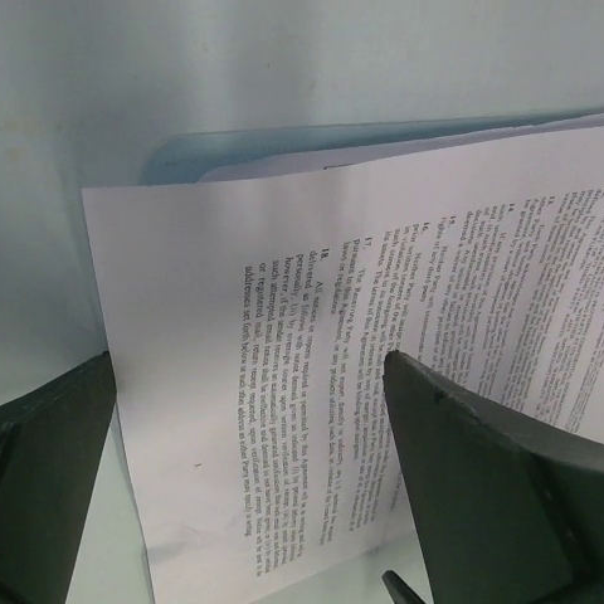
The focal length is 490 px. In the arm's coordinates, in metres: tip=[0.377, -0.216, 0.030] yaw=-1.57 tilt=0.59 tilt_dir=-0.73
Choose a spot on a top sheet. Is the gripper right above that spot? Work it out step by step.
Top sheet: pixel (349, 315)
Spot straight below the gripper: (228, 342)
Gap right in the picture ~ 0.047 m
Gap up in the picture ~ 0.000 m
Picture right, in the arm's axes = (cos(yaw), sin(yaw)) = (cos(-1.57), sin(-1.57)) = (0.001, -1.000)
Picture up, in the arm's axes = (-sin(yaw), cos(yaw)) = (1.000, 0.001)
Move = gap right * picture right + gap up * picture up = 0.047 * (0.001, -1.000) + 0.000 * (1.000, 0.001) = (0.000, -0.047) m
Goal = tip + move = (0.377, -0.216) + (0.000, -0.047) = (0.377, -0.263) m
Length of the move = sqrt(0.000**2 + (-0.047)**2) = 0.047 m
Lined up (within 0.02 m)? 0.047 >= 0.02, so no
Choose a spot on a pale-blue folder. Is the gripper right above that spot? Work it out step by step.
Pale-blue folder: pixel (210, 154)
Spot straight below the gripper: (228, 342)
Gap right in the picture ~ -0.004 m
Gap up in the picture ~ 0.060 m
Picture right, in the arm's axes = (cos(yaw), sin(yaw)) = (cos(-1.57), sin(-1.57)) = (0.001, -1.000)
Picture up, in the arm's axes = (-sin(yaw), cos(yaw)) = (1.000, 0.001)
Move = gap right * picture right + gap up * picture up = -0.004 * (0.001, -1.000) + 0.060 * (1.000, 0.001) = (0.060, 0.004) m
Goal = tip + move = (0.377, -0.216) + (0.060, 0.004) = (0.437, -0.212) m
Length of the move = sqrt(0.060**2 + 0.004**2) = 0.060 m
Lined up (within 0.02 m)? 0.060 >= 0.02, so no
